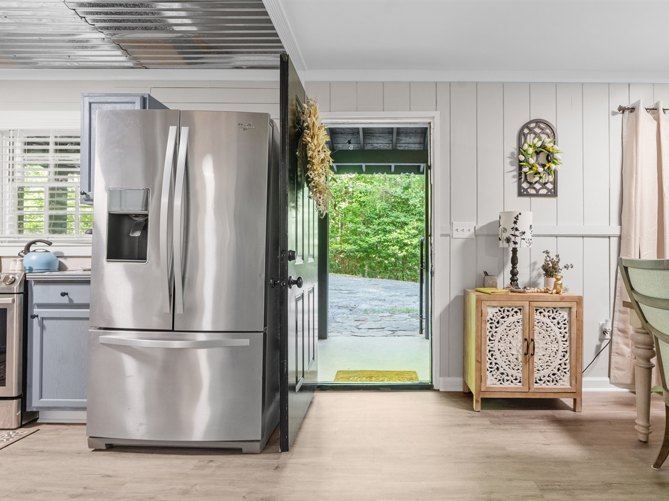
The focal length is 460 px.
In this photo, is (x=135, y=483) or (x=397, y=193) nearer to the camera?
(x=135, y=483)

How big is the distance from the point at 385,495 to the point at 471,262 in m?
2.09

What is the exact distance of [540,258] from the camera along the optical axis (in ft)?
12.0

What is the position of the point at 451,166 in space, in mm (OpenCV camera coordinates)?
(927, -664, 3659)

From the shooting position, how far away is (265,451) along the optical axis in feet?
8.13

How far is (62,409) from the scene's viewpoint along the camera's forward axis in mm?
2784

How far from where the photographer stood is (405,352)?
5297 mm

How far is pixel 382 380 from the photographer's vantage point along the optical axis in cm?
395

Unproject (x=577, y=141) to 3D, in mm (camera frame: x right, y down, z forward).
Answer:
(1907, -856, 3665)

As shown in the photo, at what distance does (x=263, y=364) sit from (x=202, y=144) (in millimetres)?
1204

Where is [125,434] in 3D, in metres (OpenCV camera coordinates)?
(-1.12, 0.99, 2.41)

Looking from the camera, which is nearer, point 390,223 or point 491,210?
point 491,210

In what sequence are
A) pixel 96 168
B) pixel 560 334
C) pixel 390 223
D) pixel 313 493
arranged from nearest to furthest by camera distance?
pixel 313 493, pixel 96 168, pixel 560 334, pixel 390 223

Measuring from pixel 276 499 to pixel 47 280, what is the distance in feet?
6.34

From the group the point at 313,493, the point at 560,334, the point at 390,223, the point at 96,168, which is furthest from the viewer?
the point at 390,223

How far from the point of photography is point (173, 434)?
2.39 meters

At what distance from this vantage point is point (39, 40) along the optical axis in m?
3.04

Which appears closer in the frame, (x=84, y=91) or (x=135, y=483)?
(x=135, y=483)

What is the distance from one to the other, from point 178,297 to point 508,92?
295cm

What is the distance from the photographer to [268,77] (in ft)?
11.7

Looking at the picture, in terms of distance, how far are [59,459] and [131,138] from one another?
1732 millimetres

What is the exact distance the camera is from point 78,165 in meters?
3.51

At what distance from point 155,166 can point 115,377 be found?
115cm
